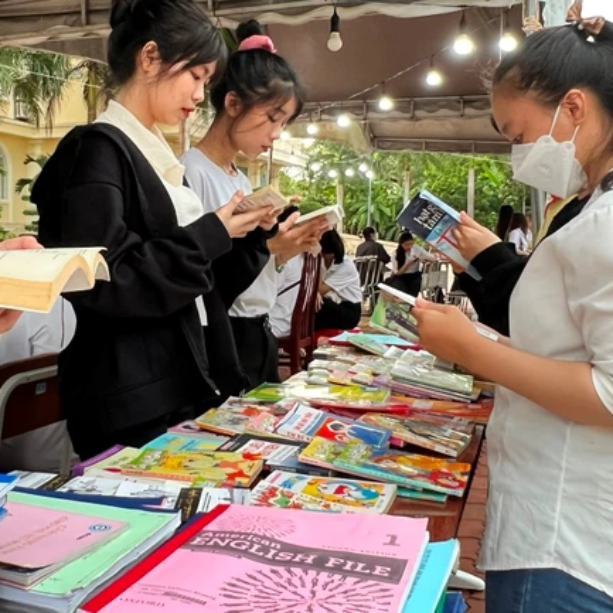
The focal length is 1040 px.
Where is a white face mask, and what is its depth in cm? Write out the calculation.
Position in the image: (550, 164)
Edge pixels: (513, 147), (585, 181)
Size in pixels = sqrt((585 - 513)^2 + (181 - 147)^2) = 80 px
True size ≈ 10.1 cm
Distance = focal length * true size / size in pixels = 1040 * 10.1 / 80 = 131.3 cm
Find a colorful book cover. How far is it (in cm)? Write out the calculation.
Position in the image: (276, 583)
Edge pixels: (81, 609), (415, 572)
Size in pixels = sqrt((415 - 81)^2 + (609 - 572)^2) = 336 px
True size ≈ 25.6 cm
Distance = focal length * true size / size in pixels = 1040 * 25.6 / 336 = 79.2 cm
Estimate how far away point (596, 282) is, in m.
1.11
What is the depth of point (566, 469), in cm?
115.7
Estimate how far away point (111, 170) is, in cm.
152.9
